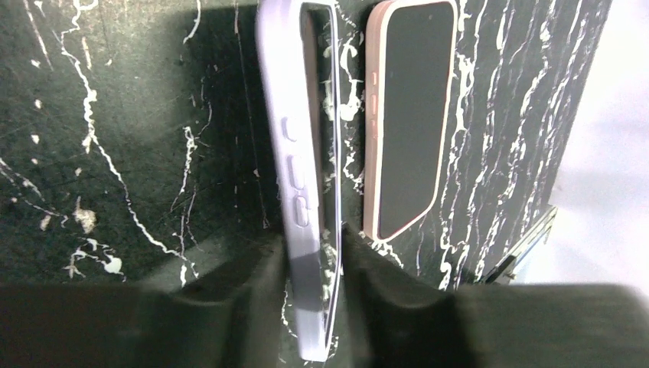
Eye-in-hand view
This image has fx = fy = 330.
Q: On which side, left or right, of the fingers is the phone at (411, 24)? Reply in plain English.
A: Right, that's it.
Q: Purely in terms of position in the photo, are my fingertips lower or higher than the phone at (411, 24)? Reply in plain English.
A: In the photo, the fingertips appear lower than the phone at (411, 24).
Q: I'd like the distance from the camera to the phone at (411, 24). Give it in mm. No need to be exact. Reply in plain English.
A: Approximately 175 millimetres.
